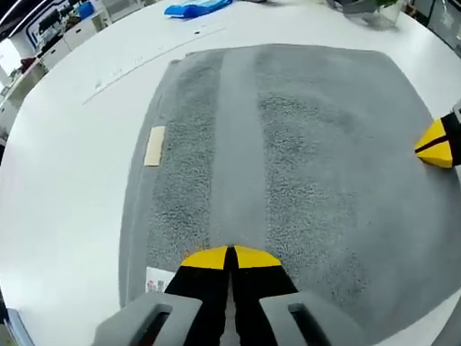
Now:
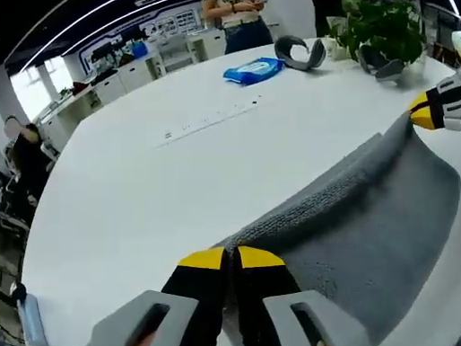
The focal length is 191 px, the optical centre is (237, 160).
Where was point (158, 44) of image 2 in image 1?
[105, 0]
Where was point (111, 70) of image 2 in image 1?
[57, 36]
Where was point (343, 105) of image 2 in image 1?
[305, 33]
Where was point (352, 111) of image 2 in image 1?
[315, 39]
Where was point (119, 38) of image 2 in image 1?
[66, 3]
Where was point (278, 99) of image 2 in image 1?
[226, 27]
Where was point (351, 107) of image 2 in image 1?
[314, 35]
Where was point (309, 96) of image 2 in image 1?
[264, 24]
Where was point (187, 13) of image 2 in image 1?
out of view
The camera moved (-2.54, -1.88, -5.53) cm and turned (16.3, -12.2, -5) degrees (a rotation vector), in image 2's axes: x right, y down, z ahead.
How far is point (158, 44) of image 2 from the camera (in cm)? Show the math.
Same point in image 1: (105, 0)
Lens distortion: too large to triangulate
Depth ≈ 213.0 cm
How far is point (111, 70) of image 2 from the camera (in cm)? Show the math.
Same point in image 1: (57, 36)
Lens distortion: too large to triangulate
Depth ≈ 203.7 cm
